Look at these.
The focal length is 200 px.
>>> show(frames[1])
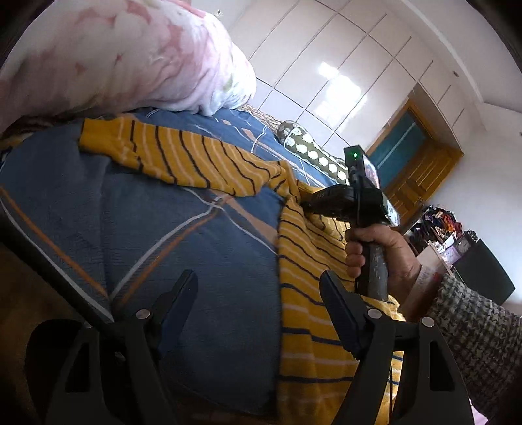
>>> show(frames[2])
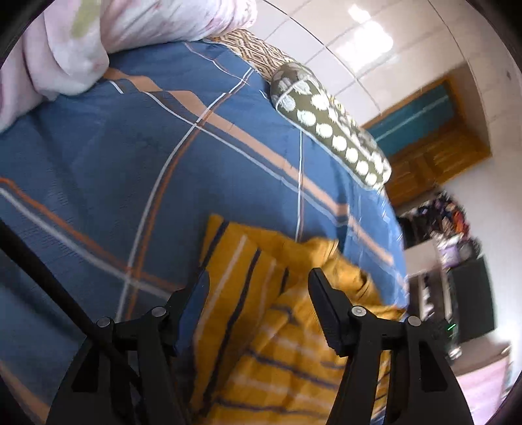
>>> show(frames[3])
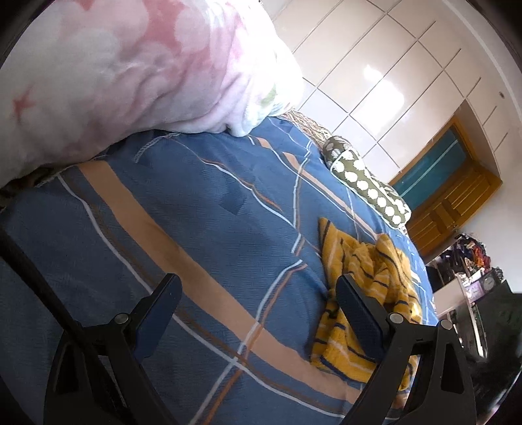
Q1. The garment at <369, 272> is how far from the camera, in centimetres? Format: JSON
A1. {"answer_cm": 25.1}

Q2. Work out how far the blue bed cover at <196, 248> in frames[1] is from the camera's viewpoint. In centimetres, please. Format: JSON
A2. {"answer_cm": 14.0}

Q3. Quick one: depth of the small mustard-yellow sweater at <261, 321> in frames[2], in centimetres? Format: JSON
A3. {"answer_cm": 14.9}

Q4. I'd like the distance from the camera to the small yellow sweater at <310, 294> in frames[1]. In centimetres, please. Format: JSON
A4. {"answer_cm": 16.9}

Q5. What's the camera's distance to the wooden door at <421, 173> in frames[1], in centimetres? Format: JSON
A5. {"answer_cm": 234.6}

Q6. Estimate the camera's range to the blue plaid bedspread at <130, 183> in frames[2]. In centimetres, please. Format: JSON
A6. {"answer_cm": 14.6}

